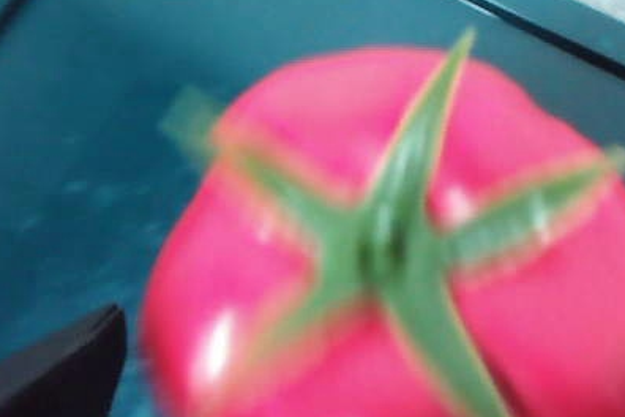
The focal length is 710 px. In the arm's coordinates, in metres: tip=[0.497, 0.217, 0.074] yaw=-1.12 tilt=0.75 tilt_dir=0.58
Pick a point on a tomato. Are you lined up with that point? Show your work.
Tomato: pixel (404, 321)
Where the gripper would land if lowered straight down: (382, 325)
Error right in the picture ≈ 0.006 m
Error up in the picture ≈ -0.005 m
Picture right, in the arm's axes = (cos(yaw), sin(yaw)) = (cos(-1.12), sin(-1.12)) = (0.436, -0.900)
Picture up, in the arm's axes = (-sin(yaw), cos(yaw)) = (0.900, 0.436)
Move = error right × picture right + error up × picture up = 0.006 × (0.436, -0.900) + (-0.005) × (0.900, 0.436) = (-0.002, -0.008) m
New position = tip + move = (0.497, 0.217) + (-0.002, -0.008) = (0.495, 0.209) m
Length of the move = √((-0.002)² + (-0.008)²) = 0.008 m
Lined up (within 0.02 m)? 0.008 < 0.02, so yes
